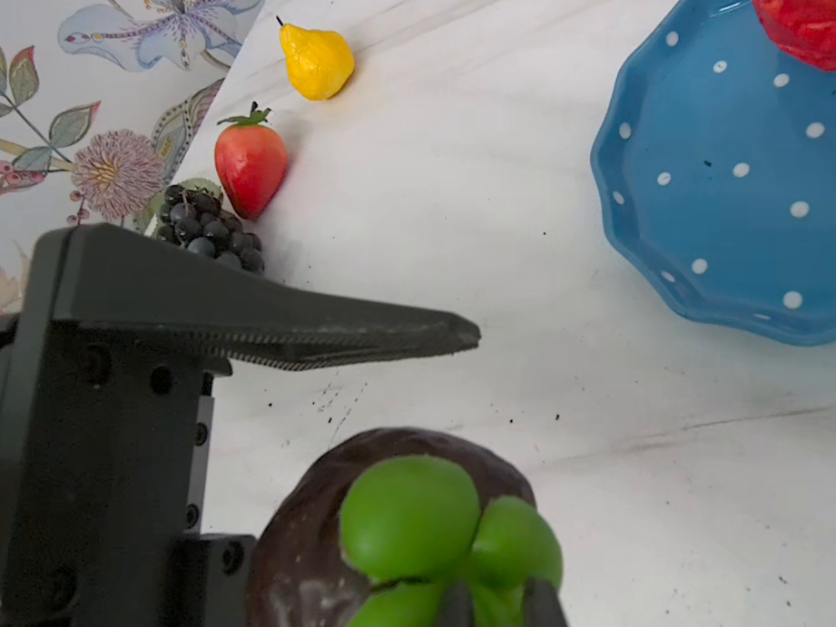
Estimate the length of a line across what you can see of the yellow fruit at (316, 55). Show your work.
Real size: about 5.2 cm
Edges: (285, 62), (351, 48)
Size in pixels = sqrt((351 - 285)^2 + (62 - 48)^2) = 67 px
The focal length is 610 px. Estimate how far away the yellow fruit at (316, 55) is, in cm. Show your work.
Depth = focal length * real size / size in pixels = 610 * 5.2 / 67 = 47.3 cm
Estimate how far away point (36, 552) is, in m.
0.106
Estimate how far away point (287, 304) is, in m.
0.119
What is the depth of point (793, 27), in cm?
25.9
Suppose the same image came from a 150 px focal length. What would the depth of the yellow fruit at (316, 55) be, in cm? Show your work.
Depth = focal length * real size / size in pixels = 150 * 5.2 / 67 = 11.6 cm
